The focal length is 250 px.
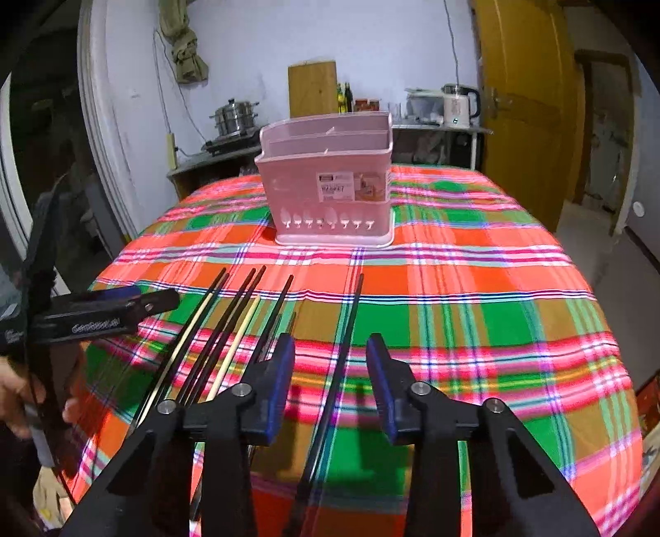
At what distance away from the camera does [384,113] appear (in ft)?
0.84

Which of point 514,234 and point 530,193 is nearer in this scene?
point 514,234

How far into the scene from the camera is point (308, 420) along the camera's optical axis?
0.470 feet

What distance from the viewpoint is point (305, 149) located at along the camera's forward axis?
0.870ft

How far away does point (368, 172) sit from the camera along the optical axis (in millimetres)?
228

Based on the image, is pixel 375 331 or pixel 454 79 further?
pixel 454 79

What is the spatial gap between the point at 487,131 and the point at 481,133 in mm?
112

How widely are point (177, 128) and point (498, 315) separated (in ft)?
5.83

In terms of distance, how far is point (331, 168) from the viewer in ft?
0.76

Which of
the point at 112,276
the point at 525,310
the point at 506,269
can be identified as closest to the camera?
the point at 525,310

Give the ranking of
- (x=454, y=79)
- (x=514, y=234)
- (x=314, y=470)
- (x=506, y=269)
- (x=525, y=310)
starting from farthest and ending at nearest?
1. (x=454, y=79)
2. (x=514, y=234)
3. (x=506, y=269)
4. (x=525, y=310)
5. (x=314, y=470)

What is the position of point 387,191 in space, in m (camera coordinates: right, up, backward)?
(0.060, 0.087, -0.243)

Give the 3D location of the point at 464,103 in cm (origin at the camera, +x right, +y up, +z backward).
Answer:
(67.9, 86.6, -90.6)

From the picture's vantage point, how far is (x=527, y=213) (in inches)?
11.41

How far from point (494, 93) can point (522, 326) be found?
147.6 cm

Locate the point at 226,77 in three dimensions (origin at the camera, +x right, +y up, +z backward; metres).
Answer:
(-0.695, 1.358, -1.228)

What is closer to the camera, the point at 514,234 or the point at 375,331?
the point at 375,331

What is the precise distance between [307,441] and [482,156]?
1596 millimetres

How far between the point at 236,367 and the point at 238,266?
0.14 meters

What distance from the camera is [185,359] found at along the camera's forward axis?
18.9 cm

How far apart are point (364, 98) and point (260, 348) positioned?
5.426 feet

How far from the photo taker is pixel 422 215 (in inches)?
12.42

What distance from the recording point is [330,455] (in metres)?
0.12
